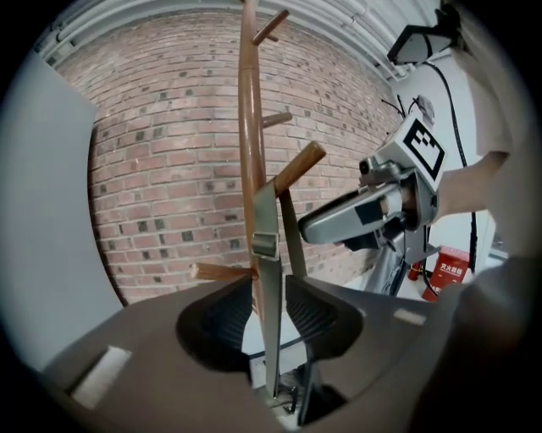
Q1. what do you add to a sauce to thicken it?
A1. cornstarch or flour, usually

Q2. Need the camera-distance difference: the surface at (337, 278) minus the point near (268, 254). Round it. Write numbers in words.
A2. Sixty-two centimetres.

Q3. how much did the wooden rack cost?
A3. can't tell from the photo

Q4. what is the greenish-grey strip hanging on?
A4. it's hanging on a peg of the wooden stand.

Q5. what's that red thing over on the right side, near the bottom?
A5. a red box or container with white writing

